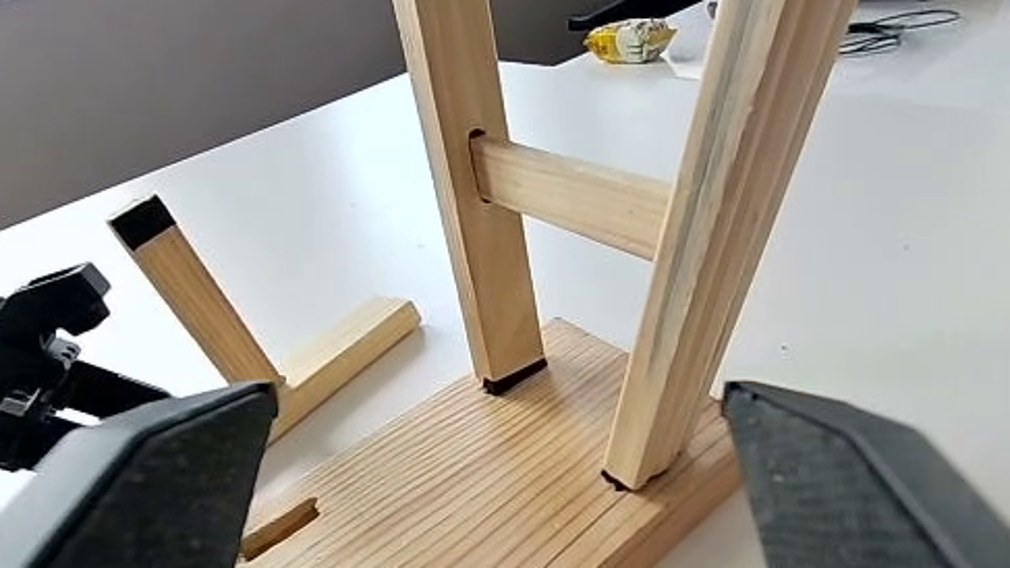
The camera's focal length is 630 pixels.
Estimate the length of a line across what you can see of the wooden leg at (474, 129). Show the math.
Physical size ≈ 3.4 cm
Edge pixels: (426, 139), (505, 123)
Size in the image = √((505 − 426)² + (139 − 123)²) = 81 px
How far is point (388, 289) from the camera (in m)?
0.454
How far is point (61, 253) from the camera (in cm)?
60.9
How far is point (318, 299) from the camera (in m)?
0.460
